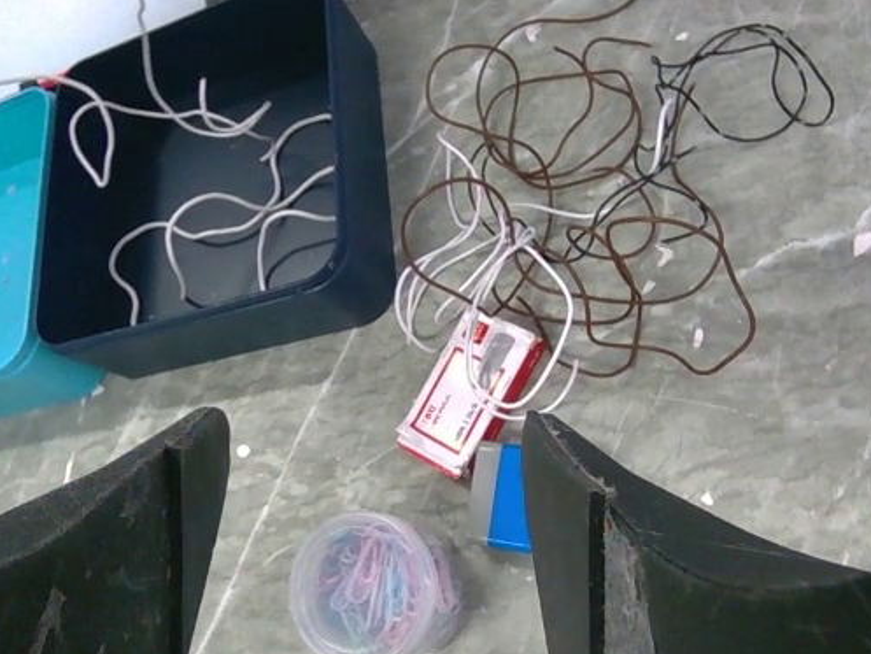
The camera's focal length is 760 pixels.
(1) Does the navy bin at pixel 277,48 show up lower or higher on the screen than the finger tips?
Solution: The navy bin at pixel 277,48 is higher in the photo.
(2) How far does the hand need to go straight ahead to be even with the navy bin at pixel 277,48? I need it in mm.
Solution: Approx. 339mm.
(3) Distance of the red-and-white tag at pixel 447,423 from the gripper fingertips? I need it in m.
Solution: 0.192m in a straight line.
